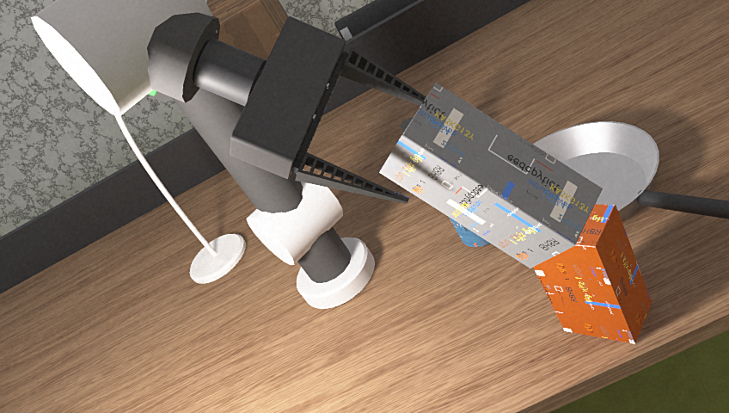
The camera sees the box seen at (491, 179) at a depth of 22.8 inches.
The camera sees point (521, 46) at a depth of 58.3 inches.
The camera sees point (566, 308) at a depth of 32.6 inches.
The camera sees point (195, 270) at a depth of 55.0 inches.
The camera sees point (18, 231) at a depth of 69.0 inches.
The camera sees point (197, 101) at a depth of 36.6 inches.
